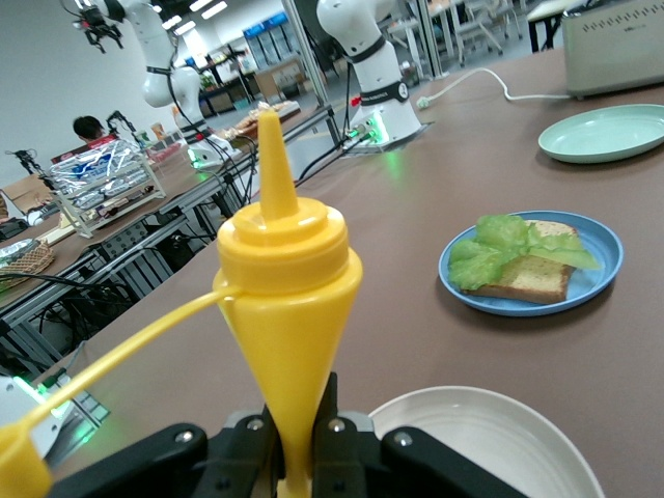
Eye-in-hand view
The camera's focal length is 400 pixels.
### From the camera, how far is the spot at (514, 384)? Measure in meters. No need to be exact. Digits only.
0.37

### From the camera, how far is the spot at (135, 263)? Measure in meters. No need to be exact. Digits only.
1.43

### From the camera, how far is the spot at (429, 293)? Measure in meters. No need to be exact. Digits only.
0.52

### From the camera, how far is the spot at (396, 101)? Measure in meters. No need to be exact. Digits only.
1.03

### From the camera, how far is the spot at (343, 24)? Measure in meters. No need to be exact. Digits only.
0.90

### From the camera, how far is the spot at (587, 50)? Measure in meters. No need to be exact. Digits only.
0.80

